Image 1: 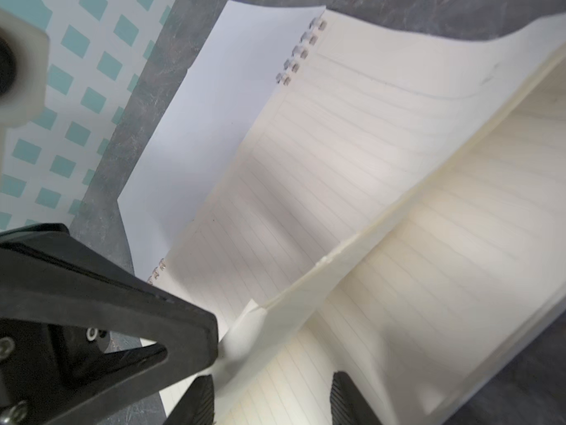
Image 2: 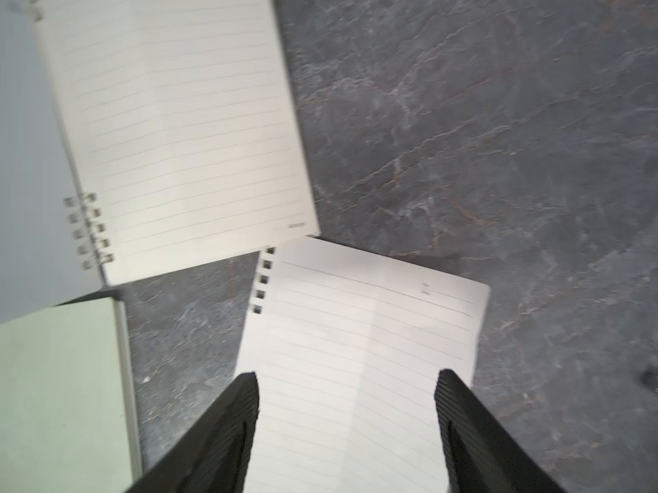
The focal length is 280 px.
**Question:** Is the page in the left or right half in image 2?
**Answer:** left

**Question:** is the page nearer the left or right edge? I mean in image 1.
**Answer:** right

